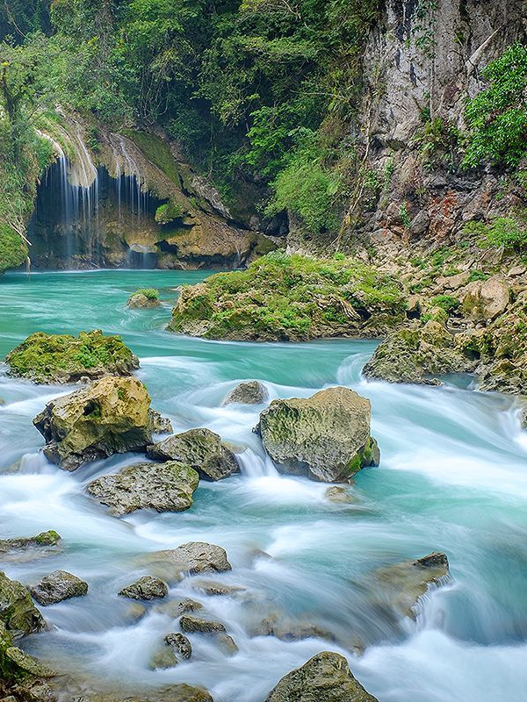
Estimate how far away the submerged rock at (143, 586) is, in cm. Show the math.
Edges: (118, 592), (168, 592)
Actual size ≈ 35.5 cm
Size in the image = 168 - 118 = 50 px
Focal length ≈ 730 px
Depth = focal length × actual size / size in the image = 730 × 35.5 / 50 = 518.3 cm
